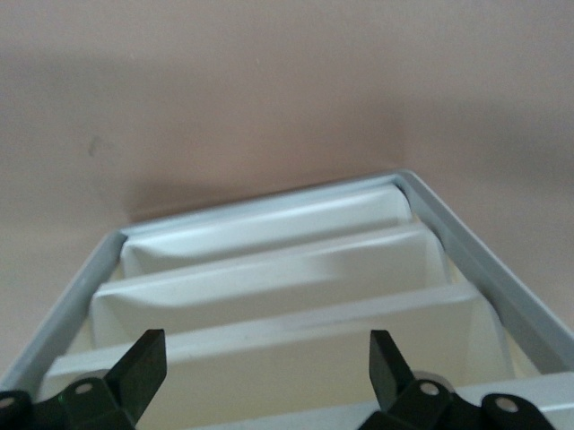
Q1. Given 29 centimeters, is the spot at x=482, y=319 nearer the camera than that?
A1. Yes.

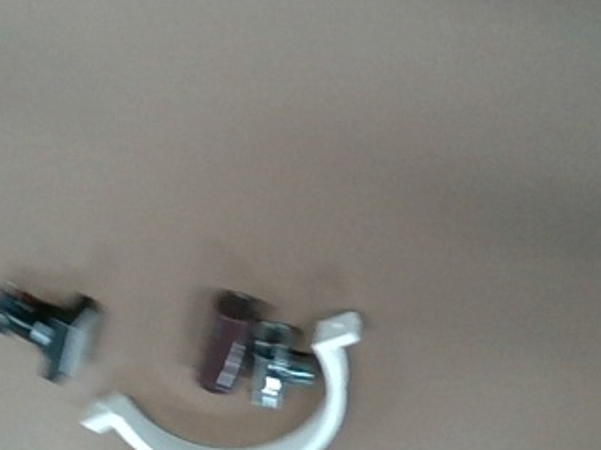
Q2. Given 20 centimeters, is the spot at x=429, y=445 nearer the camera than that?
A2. No.

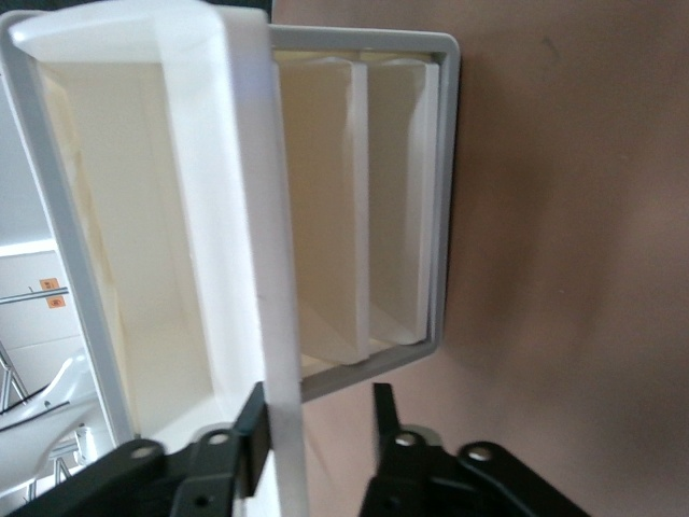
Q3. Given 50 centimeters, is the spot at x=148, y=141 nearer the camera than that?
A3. Yes.

